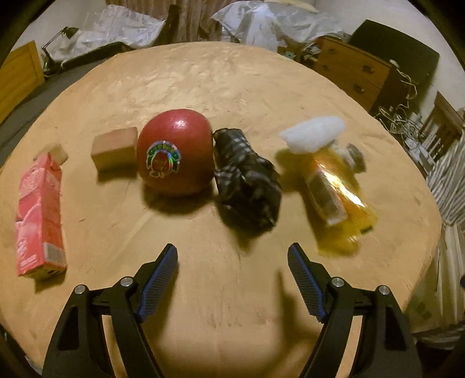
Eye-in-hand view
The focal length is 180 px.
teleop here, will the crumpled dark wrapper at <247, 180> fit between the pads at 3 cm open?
No
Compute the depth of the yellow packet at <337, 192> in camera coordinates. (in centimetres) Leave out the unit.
14.4
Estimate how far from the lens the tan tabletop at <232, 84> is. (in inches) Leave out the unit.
13.9
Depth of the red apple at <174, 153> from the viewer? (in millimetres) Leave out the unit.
131
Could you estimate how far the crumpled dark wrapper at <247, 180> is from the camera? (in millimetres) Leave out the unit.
132
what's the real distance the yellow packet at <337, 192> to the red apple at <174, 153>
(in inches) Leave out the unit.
5.7
